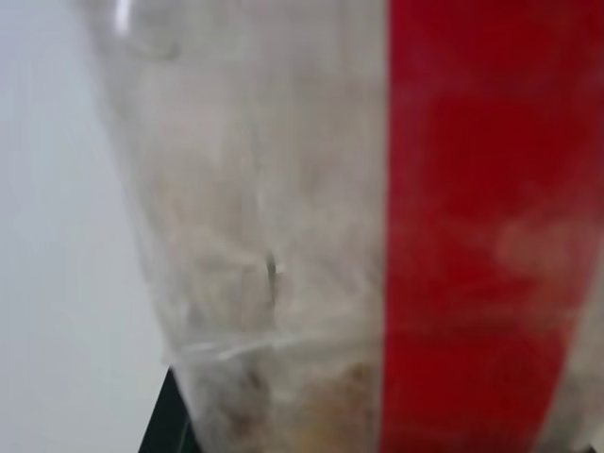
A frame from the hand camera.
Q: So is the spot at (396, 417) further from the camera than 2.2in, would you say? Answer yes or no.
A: Yes.
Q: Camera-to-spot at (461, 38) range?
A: Approx. 6.4in.
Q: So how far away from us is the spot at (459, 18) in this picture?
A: Approx. 6.3in.
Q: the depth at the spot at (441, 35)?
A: Approx. 6.4in.
